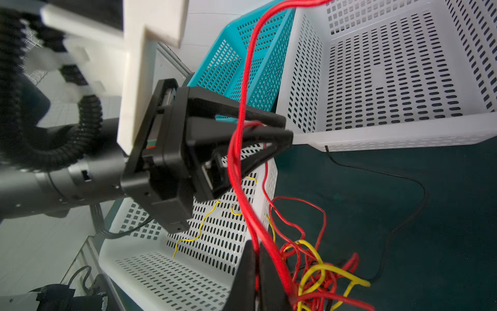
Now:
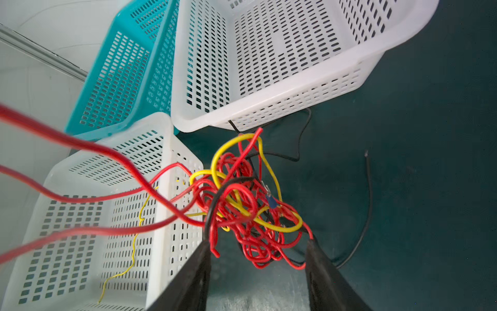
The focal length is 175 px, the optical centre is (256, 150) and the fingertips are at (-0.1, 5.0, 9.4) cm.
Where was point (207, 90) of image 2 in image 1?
[301, 107]
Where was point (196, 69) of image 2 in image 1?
[297, 87]
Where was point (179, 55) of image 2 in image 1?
[287, 73]
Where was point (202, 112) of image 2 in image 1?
[297, 127]
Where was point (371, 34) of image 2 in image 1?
out of view
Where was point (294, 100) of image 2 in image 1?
[393, 143]
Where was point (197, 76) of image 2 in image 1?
[297, 94]
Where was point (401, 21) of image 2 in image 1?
out of view
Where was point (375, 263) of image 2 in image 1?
out of view
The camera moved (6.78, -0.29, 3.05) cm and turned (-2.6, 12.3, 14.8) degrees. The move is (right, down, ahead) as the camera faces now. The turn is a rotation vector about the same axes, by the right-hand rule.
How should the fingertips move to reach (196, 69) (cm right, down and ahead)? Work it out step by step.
Same point in image 1: (297, 87)
Lens distortion: small
Corrected for the turn = (297, 87) rotated by (2.6, -12.3, -14.8) degrees = (241, 75)
Parallax in x = 241 - 196 = 45 px
Pixels from centre = 241 - 256 = -15 px
Depth = (focal length · move right - pixels from centre · move ahead) / parallax = (175 · 6.78 - (-15) · 3.05) / 45 = (1186.5 - (-45.75)) / 45 = 1232.25 / 45 = 27.4 cm
Right of the camera ≈ -9.5 cm
Down from the camera ≈ -11.9 cm
From the fingertips = (right, down, depth) - fingertips = (-9.5, -11.9, 27.4) - (-0.1, 5.0, 9.4) = (-9.4, -16.9, 18.0) cm
If I closed now, would that point be between the fingertips? no
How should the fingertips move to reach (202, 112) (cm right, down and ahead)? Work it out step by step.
Same point in image 1: (297, 127)
Lens distortion: small
Corrected for the turn = (297, 127) rotated by (2.6, -12.3, -14.8) degrees = (251, 115)
Parallax in x = 251 - 202 = 49 px
Pixels from centre = 251 - 256 = -5 px
Depth = (focal length · move right - pixels from centre · move ahead) / parallax = (175 · 6.78 - (-5) · 3.05) / 49 = (1186.5 - (-15.25)) / 49 = 1201.75 / 49 = 24.5 cm
Right of the camera ≈ -7.6 cm
Down from the camera ≈ -5.1 cm
From the fingertips = (right, down, depth) - fingertips = (-7.6, -5.1, 24.5) - (-0.1, 5.0, 9.4) = (-7.5, -10.1, 15.1) cm
If I closed now, would that point be between the fingertips? no
